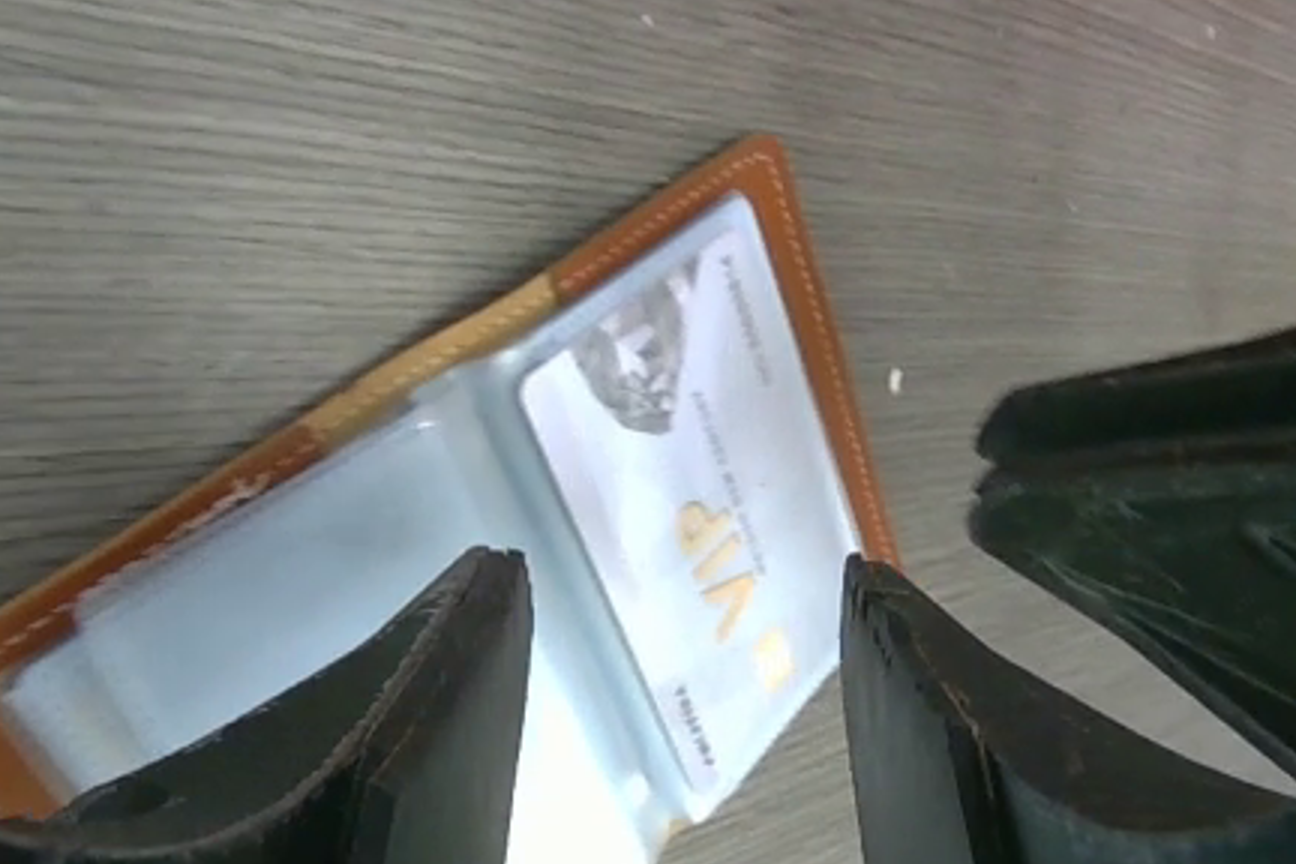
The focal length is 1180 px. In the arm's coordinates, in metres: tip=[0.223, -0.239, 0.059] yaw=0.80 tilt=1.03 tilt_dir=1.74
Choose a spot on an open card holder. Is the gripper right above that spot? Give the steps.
Open card holder: pixel (454, 436)
Where the gripper would land: (511, 546)
Error right in the picture ≈ -0.010 m
Error up in the picture ≈ 0.017 m
Picture right, in the arm's axes = (cos(yaw), sin(yaw)) = (cos(0.80), sin(0.80)) = (0.697, 0.717)
Picture up, in the arm's axes = (-sin(yaw), cos(yaw)) = (-0.717, 0.697)
Move = error right × picture right + error up × picture up = -0.010 × (0.697, 0.717) + 0.017 × (-0.717, 0.697) = (-0.019, 0.005) m
Target = tip + move = (0.223, -0.239) + (-0.019, 0.005) = (0.204, -0.234) m
Length of the move = √((-0.019)² + 0.005²) = 0.01965 m
Lined up (within 0.02 m)? 0.01965 < 0.02, so yes
